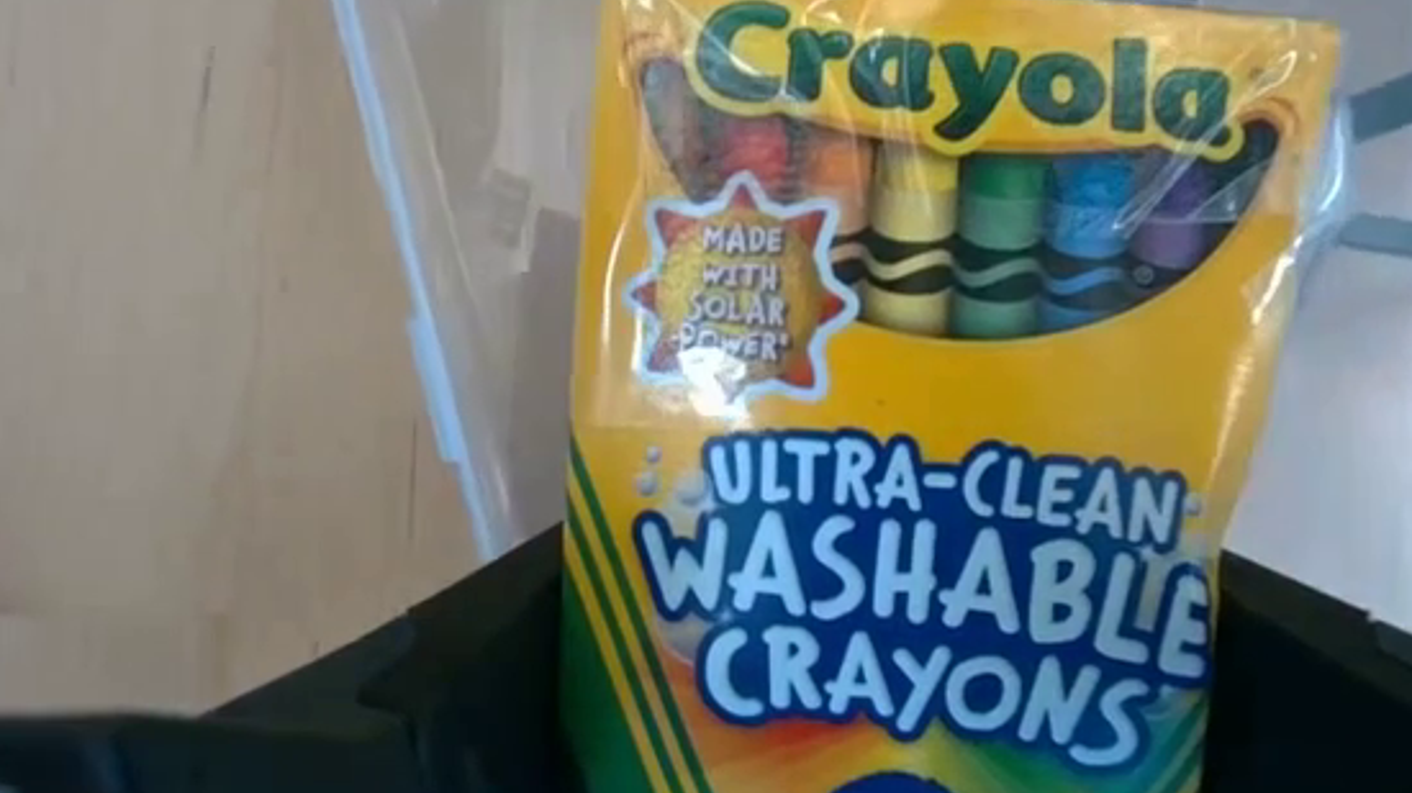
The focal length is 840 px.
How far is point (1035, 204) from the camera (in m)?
0.080
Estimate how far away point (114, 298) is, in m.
0.145
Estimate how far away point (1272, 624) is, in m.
0.071
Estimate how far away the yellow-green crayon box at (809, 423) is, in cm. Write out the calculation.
Real size ≈ 6.7 cm
Edge pixels: (572, 410), (1248, 449)
Size in the image = √((1248 − 572)² + (449 − 410)²) = 677 px
Distance from the camera = focal length × real size / size in the image = 840 × 6.7 / 677 = 8.3 cm
